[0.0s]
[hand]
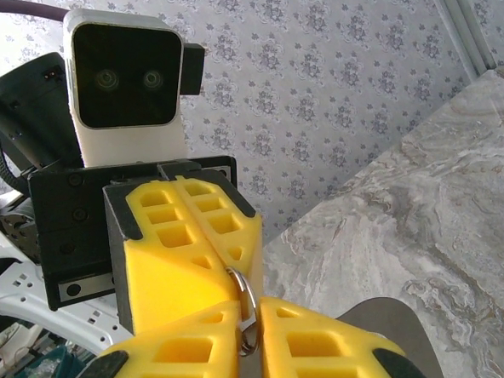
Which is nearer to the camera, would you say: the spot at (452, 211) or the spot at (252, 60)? the spot at (452, 211)
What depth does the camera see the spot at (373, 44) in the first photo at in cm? about 67.7 centimeters
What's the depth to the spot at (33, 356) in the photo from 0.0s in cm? about 111.8 centimeters
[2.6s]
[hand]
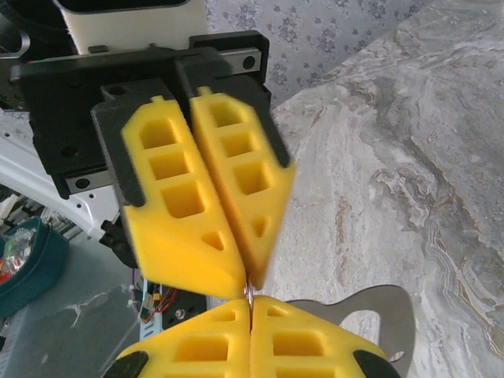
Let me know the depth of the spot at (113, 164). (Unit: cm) about 9.3 centimeters
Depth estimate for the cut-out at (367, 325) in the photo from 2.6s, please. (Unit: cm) about 32.4 centimeters
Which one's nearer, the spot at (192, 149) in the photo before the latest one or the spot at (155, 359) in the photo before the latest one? the spot at (155, 359) in the photo before the latest one
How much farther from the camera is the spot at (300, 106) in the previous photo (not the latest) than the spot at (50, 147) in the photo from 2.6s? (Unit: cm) 56.6 centimeters
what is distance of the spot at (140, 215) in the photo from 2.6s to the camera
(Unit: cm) about 8.8 centimeters
